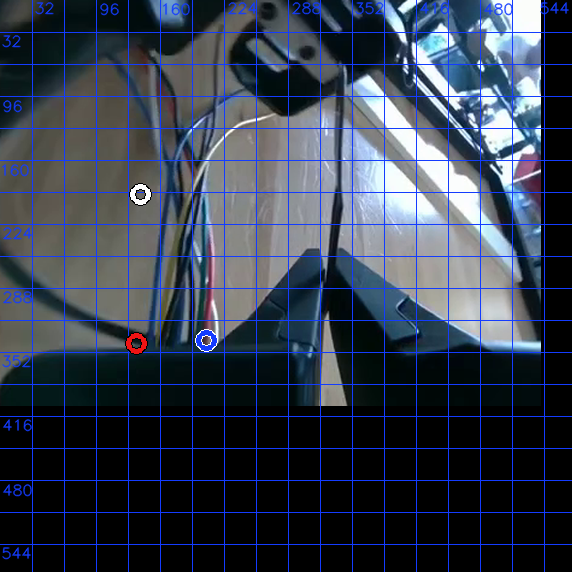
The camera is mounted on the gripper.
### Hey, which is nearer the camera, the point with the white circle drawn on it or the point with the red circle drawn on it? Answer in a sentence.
Of the point with the white circle drawn on it and the point with the red circle drawn on it, the camera is closer to the point with the red circle drawn on it.

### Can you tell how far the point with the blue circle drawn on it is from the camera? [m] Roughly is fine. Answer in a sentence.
The depth of the point with the blue circle drawn on it is 0.17 meters.

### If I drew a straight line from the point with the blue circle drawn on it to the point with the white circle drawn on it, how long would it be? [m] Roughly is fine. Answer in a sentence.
The 3D distance between the point with the blue circle drawn on it and the point with the white circle drawn on it comes to 0.07 meters.

